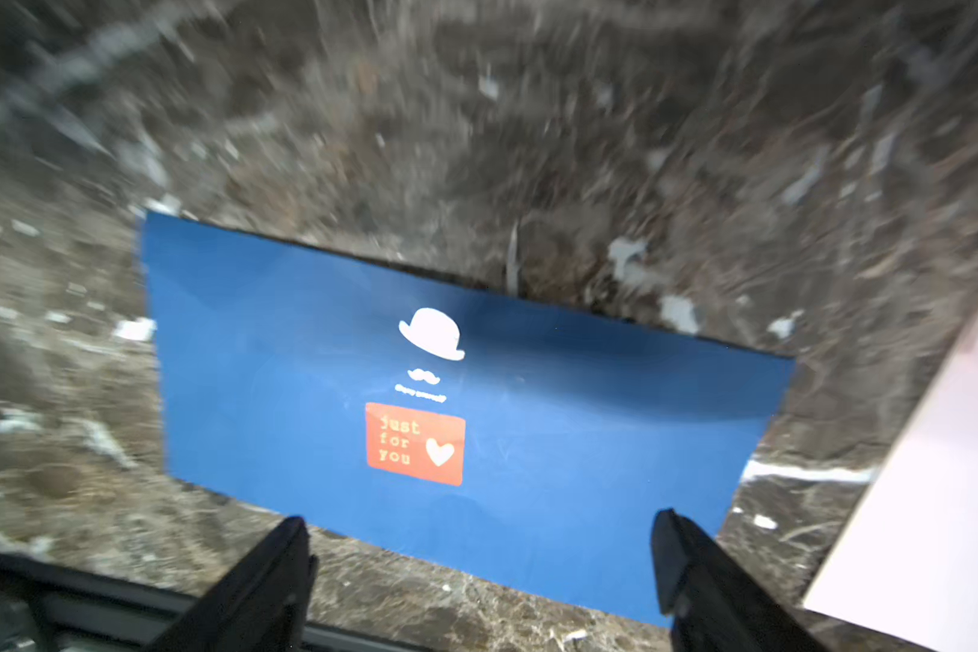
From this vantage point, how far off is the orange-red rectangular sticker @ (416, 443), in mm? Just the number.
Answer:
151
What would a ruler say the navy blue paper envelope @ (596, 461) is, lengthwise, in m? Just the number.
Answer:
0.217
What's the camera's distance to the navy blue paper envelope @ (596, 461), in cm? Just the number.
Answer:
14.1
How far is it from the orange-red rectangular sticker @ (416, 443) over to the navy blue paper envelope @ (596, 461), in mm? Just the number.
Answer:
65
